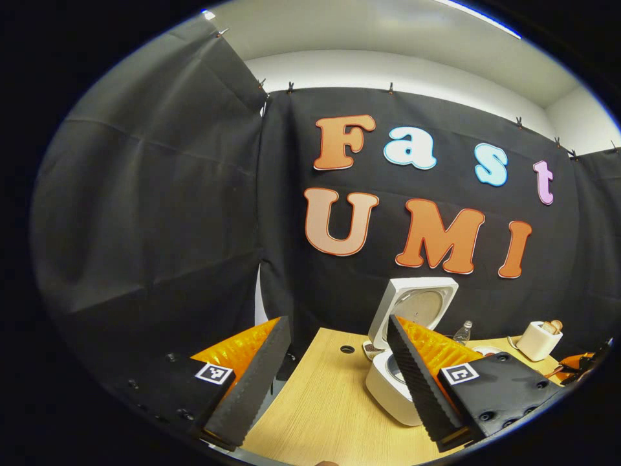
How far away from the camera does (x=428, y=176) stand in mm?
735

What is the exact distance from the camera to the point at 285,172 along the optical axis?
998 millimetres

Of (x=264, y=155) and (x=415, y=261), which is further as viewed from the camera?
(x=264, y=155)

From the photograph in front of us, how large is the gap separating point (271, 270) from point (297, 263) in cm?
14.5

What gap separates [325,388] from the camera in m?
0.445

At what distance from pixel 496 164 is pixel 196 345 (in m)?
1.488

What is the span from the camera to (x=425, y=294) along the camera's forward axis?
0.433 meters

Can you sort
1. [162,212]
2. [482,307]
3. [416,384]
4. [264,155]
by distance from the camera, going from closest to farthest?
[416,384] < [162,212] < [482,307] < [264,155]

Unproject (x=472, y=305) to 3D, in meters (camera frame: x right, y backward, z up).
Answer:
(0.717, -0.665, -0.374)

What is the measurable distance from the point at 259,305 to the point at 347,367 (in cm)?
63.0

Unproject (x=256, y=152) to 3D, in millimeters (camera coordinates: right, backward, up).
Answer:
(-291, -978, 470)

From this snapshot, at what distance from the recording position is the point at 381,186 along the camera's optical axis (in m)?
0.807

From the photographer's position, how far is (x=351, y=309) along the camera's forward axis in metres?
0.905

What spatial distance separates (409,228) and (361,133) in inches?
20.99

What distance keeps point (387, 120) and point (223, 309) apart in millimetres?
1171

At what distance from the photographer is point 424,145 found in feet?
2.404

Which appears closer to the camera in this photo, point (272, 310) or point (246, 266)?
point (246, 266)

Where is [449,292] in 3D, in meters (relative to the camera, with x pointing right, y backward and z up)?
(0.373, -0.447, -0.184)

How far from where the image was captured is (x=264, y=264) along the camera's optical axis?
1037mm

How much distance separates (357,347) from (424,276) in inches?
17.36

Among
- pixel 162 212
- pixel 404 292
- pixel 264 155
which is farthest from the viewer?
pixel 264 155

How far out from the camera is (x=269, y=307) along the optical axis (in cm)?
104.8

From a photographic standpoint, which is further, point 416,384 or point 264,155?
point 264,155
